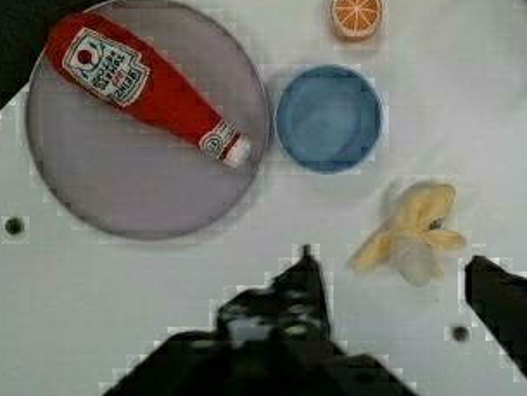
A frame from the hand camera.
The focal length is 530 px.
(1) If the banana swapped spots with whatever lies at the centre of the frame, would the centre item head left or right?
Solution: Right
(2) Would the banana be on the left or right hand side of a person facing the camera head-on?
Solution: Left
